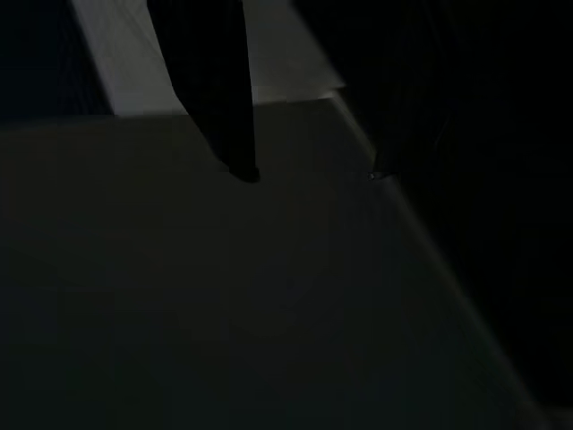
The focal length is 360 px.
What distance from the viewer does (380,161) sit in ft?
0.326

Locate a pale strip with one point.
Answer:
(134, 63)
